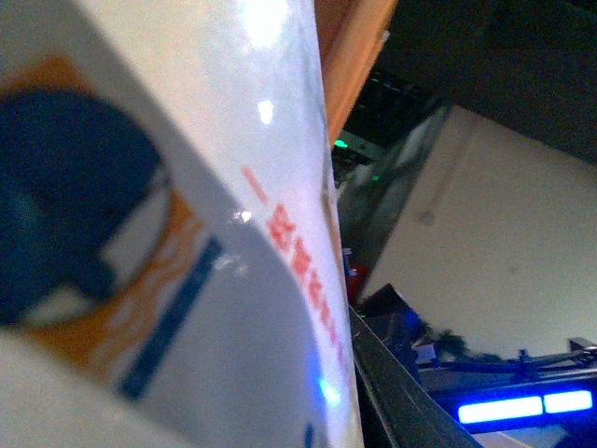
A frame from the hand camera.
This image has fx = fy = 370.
Operator: Roughly how far is the spot at (x=66, y=187) from the spot at (x=43, y=177) in the actual scene?
Robot: 0.1 in
Operator: Roughly how far is the spot at (x=219, y=209) from the spot at (x=34, y=387) in the actual scene?
Robot: 1.1 in
Operator: Roughly how far is the spot at (x=18, y=143) from the spot at (x=224, y=393) in the actual scene?
Robot: 1.5 in
Operator: quick q: the spot at (x=224, y=393) under 0.9 in from the cam? Return a boolean.
Robot: False
Operator: Does the spot at (x=18, y=143) lie beyond 3 in of the camera? Return a boolean.
Robot: False
